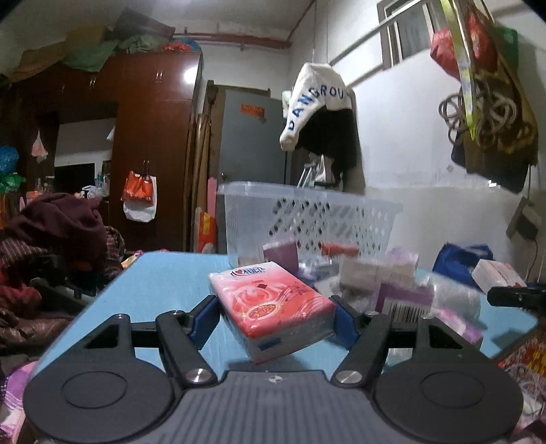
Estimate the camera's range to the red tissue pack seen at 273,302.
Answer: Roughly 0.13 metres.
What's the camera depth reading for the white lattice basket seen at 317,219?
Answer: The camera is 0.34 metres from the white lattice basket seen at 317,219.
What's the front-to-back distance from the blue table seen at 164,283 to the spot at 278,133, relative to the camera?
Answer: Estimated 2.42 metres.
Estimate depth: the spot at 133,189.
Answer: Its depth is about 2.07 metres.
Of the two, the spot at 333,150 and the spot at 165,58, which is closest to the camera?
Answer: The spot at 333,150 sits closer.
